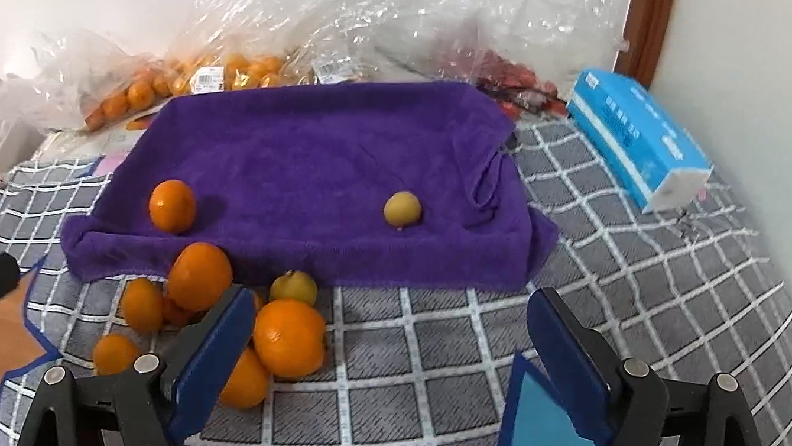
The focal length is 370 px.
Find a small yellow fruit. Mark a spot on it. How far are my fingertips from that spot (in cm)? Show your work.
Where the fingertips would meet: at (394, 290), depth ~ 12.9 cm
Small yellow fruit: at (402, 210), depth ~ 25.0 cm
Forward = object depth - fingertip depth = 25.0 - 12.9 = 12.1 cm
Right of the fingertips ~ 0.7 cm
Down from the fingertips ~ -2.2 cm
Distance = sqrt(forward**2 + right**2 + down**2) = sqrt(12.1**2 + 0.7**2 + (-2.2)**2) = 12.3 cm
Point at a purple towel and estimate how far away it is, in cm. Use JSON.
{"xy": [291, 173], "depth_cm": 30.3}
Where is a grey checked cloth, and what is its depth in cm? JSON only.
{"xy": [688, 295], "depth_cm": 20.1}
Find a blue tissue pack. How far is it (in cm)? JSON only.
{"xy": [652, 157], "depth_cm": 24.8}
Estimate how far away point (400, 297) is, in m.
0.22
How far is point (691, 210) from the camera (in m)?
0.28
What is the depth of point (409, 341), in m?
0.20
